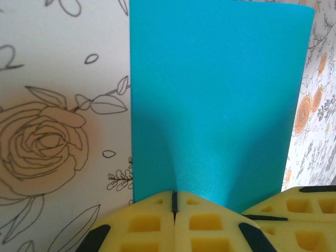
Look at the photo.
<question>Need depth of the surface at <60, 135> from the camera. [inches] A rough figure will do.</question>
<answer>2</answer>
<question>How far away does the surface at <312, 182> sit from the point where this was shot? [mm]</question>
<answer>311</answer>
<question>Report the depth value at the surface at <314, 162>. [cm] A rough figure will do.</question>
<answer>29</answer>
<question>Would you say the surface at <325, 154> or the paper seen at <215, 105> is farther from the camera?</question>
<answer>surface at <325, 154></answer>
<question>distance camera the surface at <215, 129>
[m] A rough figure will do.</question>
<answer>0.09</answer>
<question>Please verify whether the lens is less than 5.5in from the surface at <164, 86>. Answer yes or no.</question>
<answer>Yes.</answer>
